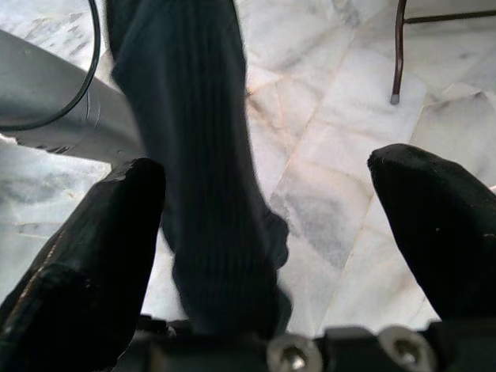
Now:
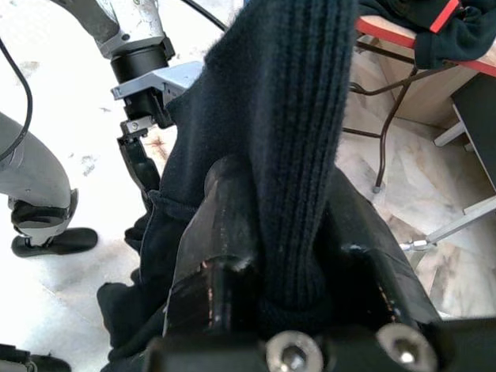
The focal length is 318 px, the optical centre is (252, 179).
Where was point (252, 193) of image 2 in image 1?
moved
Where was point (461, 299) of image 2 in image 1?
out of view
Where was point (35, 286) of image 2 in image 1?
hidden
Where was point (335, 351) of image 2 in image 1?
on the gripper
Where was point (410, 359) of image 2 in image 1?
on the gripper
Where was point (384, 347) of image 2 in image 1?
on the gripper
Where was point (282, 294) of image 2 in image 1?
moved
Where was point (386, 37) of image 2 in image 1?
out of view
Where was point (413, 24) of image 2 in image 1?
out of view
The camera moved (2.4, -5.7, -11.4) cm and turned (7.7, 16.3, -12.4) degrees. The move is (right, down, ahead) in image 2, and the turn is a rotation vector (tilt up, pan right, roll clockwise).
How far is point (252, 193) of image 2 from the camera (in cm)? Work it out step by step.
Match in image 1: it moved, so can't triangulate
Estimated depth ≈ 6.7 cm
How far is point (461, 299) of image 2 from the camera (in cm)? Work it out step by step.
Match in image 1: out of view, so can't triangulate
Estimated depth ≈ 112.2 cm
